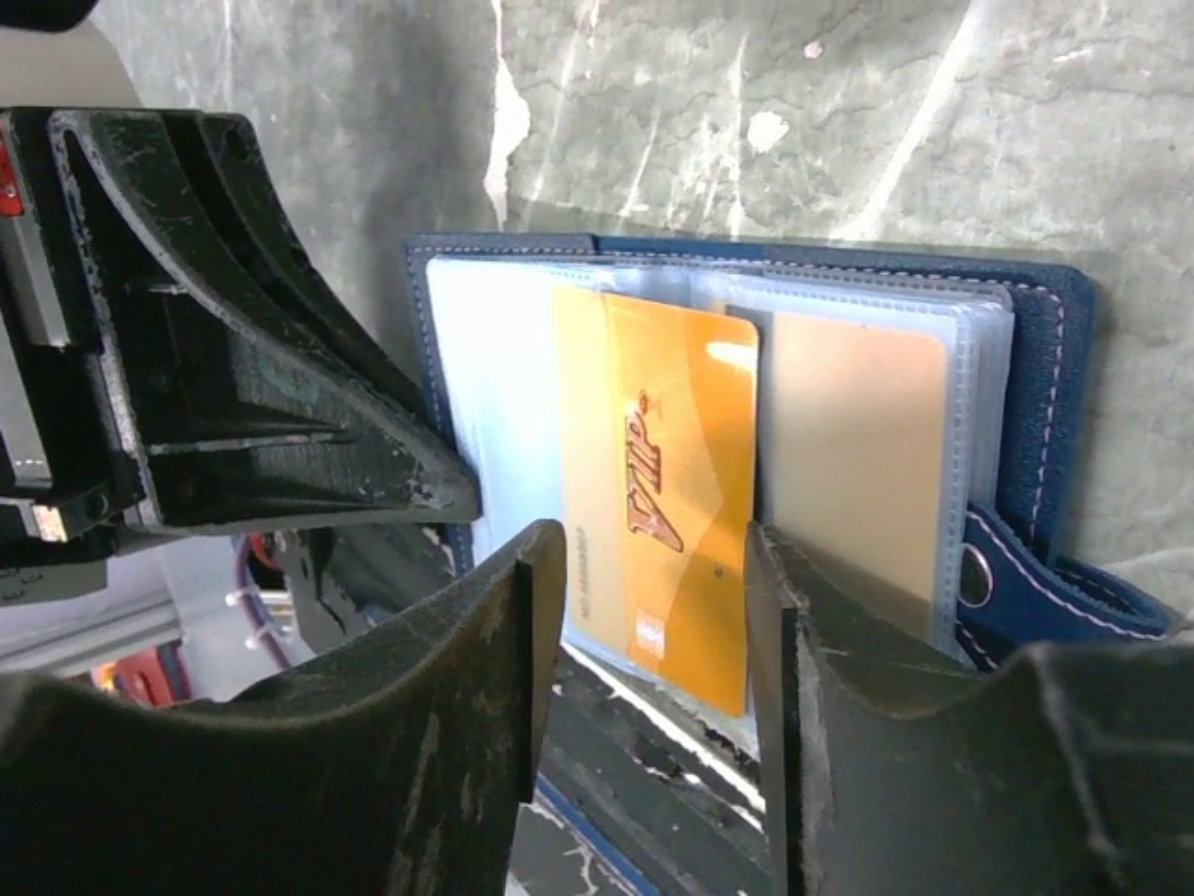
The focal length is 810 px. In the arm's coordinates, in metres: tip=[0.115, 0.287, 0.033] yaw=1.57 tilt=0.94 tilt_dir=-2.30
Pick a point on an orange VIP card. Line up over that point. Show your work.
Orange VIP card: pixel (655, 467)
Going straight down, the gripper lands at: (707, 525)
Error right in the image: about -0.014 m
Error up in the image: about 0.009 m
Image right, in the arm's axes = (cos(yaw), sin(yaw)) = (cos(1.57), sin(1.57)) = (0.001, 1.000)
Image up, in the arm's axes = (-sin(yaw), cos(yaw)) = (-1.000, 0.001)
Move = error right * image right + error up * image up = -0.014 * (0.001, 1.000) + 0.009 * (-1.000, 0.001) = (-0.009, -0.014) m
New position = tip + move = (0.115, 0.287) + (-0.009, -0.014) = (0.106, 0.273) m
Distance to move = sqrt((-0.009)^2 + (-0.014)^2) = 0.017 m
Already lined up (within 0.02 m)? 0.017 < 0.02, so yes
